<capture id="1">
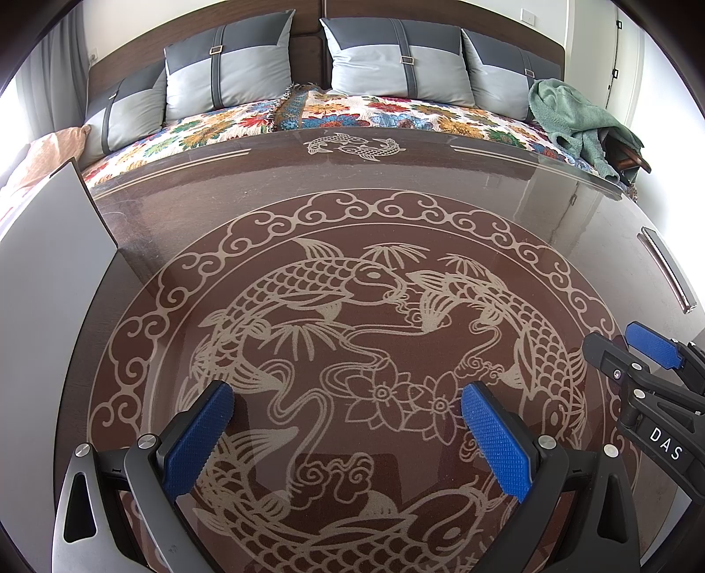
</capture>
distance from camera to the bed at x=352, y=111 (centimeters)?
58.5cm

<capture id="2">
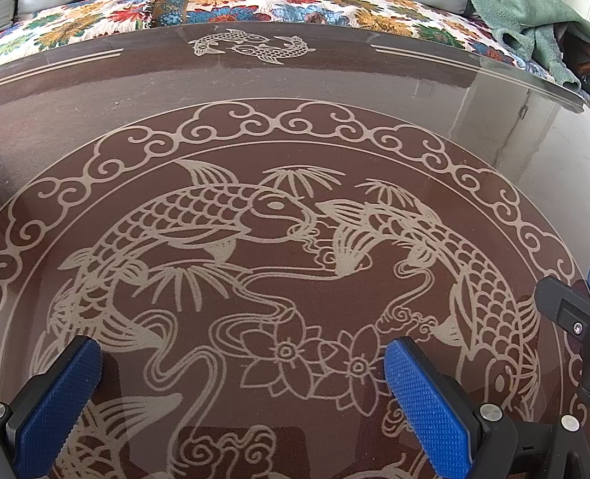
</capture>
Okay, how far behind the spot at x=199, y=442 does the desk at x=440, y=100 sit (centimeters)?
15.9cm

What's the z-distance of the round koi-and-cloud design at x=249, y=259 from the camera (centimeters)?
13.6cm

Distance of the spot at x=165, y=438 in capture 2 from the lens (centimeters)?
9.0cm

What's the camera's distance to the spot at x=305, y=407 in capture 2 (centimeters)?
10.4cm

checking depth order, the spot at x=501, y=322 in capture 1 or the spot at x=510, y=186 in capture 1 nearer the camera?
the spot at x=501, y=322 in capture 1

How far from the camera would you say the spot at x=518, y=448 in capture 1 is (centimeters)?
6.2cm

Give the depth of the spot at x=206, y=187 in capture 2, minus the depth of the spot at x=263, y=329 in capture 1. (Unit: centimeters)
2.4cm

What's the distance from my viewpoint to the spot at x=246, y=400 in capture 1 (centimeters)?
11.1cm

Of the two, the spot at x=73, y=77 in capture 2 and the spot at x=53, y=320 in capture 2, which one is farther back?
the spot at x=73, y=77 in capture 2

